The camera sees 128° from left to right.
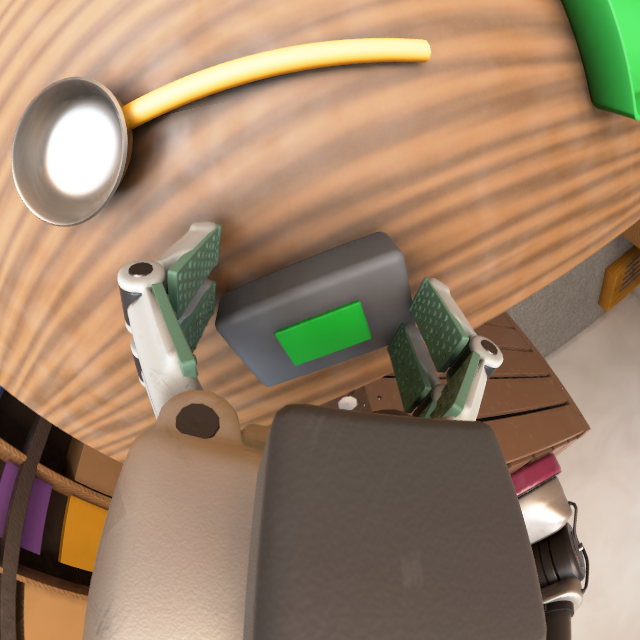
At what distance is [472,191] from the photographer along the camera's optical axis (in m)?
0.14

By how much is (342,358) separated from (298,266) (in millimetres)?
58

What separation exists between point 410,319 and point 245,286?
9.1cm

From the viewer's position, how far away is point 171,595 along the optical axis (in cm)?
2.1

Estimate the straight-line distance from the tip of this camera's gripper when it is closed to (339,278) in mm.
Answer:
16

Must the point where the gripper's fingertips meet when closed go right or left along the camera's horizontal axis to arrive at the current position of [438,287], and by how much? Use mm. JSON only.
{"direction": "right", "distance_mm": 58}

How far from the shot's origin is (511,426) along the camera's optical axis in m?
0.33

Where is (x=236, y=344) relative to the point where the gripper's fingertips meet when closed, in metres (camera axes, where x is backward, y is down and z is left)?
(-0.008, 0.022, 0.041)

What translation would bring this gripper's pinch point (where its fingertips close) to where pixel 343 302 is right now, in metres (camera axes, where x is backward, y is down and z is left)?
(-0.001, 0.001, -0.014)

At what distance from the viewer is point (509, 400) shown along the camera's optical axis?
376 millimetres

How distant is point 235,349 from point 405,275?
0.10 meters

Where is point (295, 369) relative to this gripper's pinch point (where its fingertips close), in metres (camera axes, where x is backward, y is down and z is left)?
(-0.027, 0.038, 0.012)

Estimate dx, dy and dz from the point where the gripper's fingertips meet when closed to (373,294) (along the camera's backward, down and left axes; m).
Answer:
(0.000, -0.003, -0.028)

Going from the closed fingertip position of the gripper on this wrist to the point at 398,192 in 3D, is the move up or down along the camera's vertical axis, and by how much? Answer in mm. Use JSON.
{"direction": "up", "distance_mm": 56}

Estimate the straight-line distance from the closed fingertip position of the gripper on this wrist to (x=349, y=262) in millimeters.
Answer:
24

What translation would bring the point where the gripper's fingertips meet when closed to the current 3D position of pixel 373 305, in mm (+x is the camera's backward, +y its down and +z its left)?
(-5, 2, -29)

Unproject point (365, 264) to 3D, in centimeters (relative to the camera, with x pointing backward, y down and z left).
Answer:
(-12.7, -2.5, -2.1)

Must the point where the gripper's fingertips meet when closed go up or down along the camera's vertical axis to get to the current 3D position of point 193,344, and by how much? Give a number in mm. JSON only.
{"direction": "down", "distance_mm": 20}

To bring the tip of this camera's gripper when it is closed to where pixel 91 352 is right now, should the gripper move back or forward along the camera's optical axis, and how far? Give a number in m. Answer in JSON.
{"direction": "forward", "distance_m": 0.035}

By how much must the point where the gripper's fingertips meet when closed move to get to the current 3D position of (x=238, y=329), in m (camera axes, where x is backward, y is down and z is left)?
(-0.002, 0.014, 0.038)
